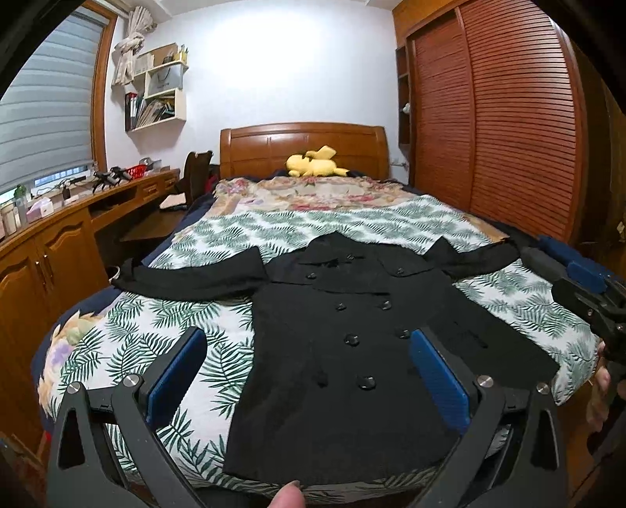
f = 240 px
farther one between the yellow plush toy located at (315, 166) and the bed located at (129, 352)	yellow plush toy
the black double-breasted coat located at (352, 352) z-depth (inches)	13.3
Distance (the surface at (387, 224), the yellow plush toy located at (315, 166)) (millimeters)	1017
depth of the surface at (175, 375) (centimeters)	7.9
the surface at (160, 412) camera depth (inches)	2.5
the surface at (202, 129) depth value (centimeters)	171.8
